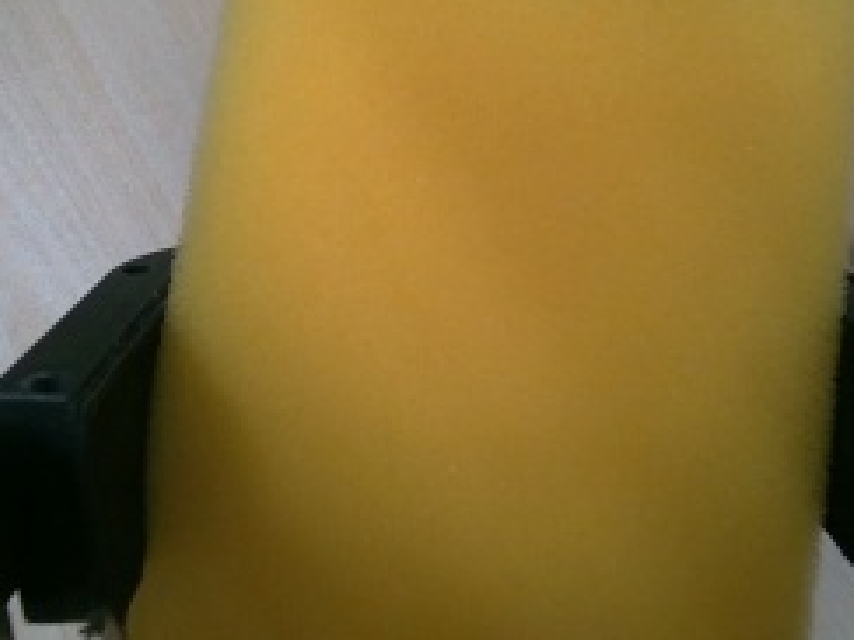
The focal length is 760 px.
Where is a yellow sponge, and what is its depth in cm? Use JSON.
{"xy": [519, 288], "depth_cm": 6.8}
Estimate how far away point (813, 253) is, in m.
0.07
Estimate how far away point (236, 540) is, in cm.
6.9
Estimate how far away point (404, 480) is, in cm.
6.8
